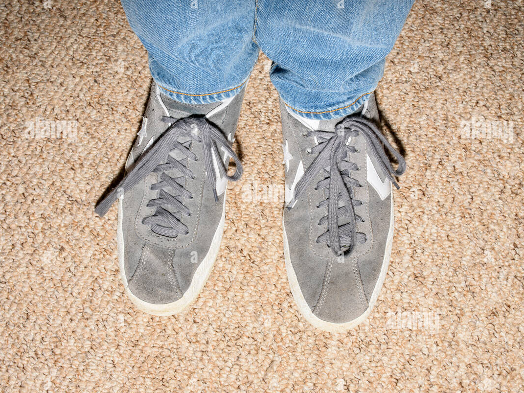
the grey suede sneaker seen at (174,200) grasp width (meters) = 0.109
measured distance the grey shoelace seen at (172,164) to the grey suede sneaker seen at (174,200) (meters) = 0.036
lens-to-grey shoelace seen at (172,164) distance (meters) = 0.565
